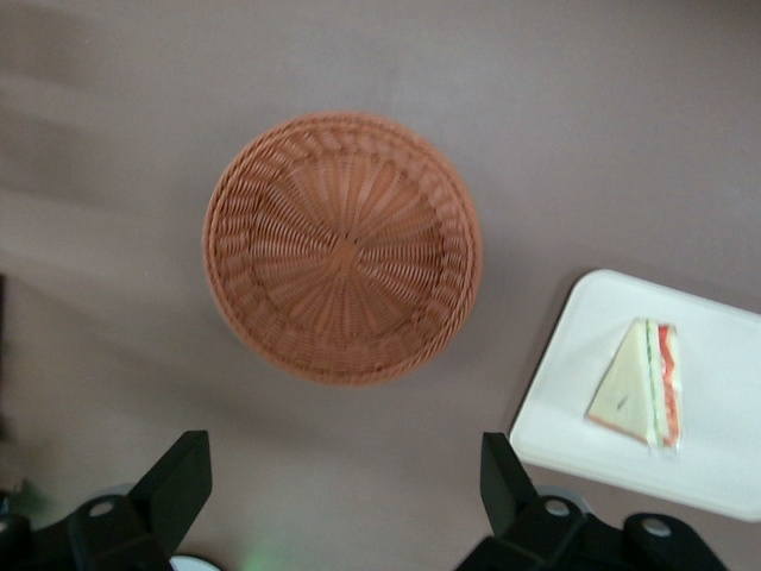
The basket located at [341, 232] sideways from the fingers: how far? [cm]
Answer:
Left 3.3 centimetres.
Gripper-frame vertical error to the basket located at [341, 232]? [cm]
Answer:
Up 5.8 centimetres.
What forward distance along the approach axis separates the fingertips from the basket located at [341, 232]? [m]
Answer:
0.369 metres.
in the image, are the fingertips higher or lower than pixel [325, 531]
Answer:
Higher.
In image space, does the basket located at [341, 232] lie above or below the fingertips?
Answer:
Above.
